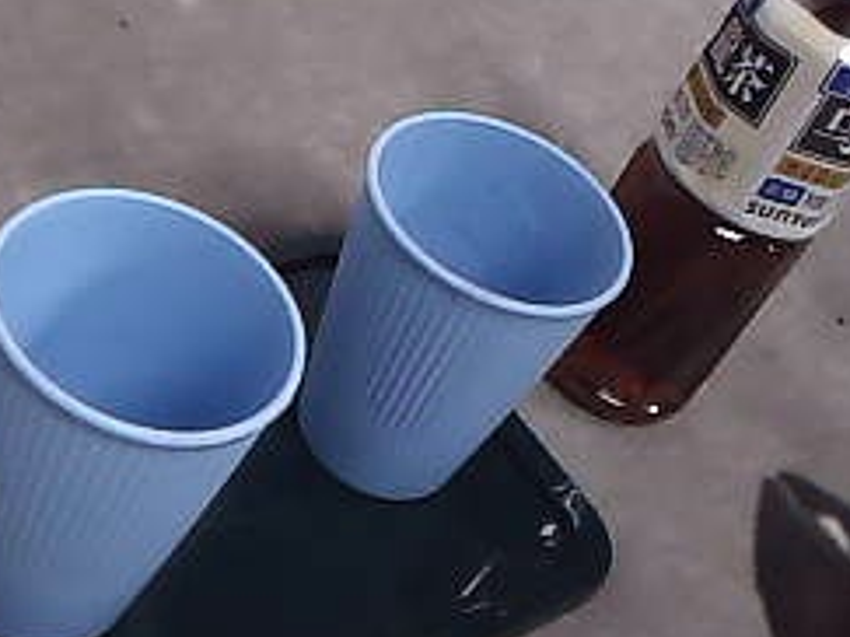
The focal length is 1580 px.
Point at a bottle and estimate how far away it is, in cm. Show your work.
Position in the image: (823, 57)
Opposite edges: (680, 92), (838, 209)
Size in pixels = √((838 − 680)² + (209 − 92)²) = 197 px
True size ≈ 6.2 cm
Depth = focal length × true size / size in pixels = 1580 × 6.2 / 197 = 49.7 cm
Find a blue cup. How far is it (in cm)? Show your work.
Position in the image: (487, 243)
Opposite edges: (306, 428), (559, 147)
Size in pixels = √((559 − 306)² + (428 − 147)²) = 378 px
True size ≈ 12.1 cm
Depth = focal length × true size / size in pixels = 1580 × 12.1 / 378 = 50.6 cm
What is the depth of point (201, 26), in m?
0.687
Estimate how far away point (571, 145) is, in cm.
71.3
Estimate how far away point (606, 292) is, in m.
0.454
